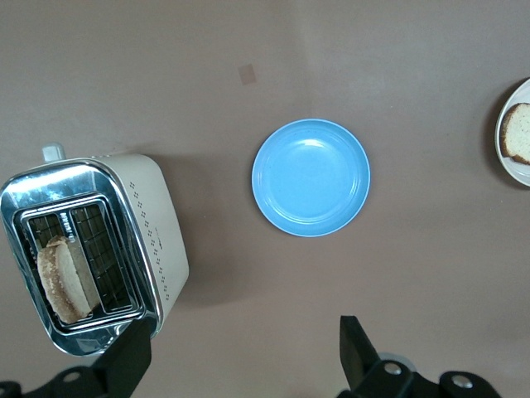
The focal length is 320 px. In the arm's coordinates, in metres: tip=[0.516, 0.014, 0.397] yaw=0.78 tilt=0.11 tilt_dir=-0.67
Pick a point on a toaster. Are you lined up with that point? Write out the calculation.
Toaster: pixel (161, 240)
Going straight down, the gripper lands at: (258, 194)
Gap right in the image ~ -0.137 m
Gap up in the image ~ -0.047 m
Image right, in the arm's axes = (cos(yaw), sin(yaw)) = (cos(0.78), sin(0.78)) = (0.711, 0.703)
Image up, in the arm's axes = (-sin(yaw), cos(yaw)) = (-0.703, 0.711)
Move = gap right * image right + gap up * image up = -0.137 * (0.711, 0.703) + (-0.047) * (-0.703, 0.711) = (-0.064, -0.130) m
Goal = tip + move = (0.516, 0.014) + (-0.064, -0.130) = (0.452, -0.116) m
Distance to move = sqrt((-0.064)**2 + (-0.130)**2) = 0.145 m
Lined up (within 0.02 m)? 0.145 >= 0.02, so no
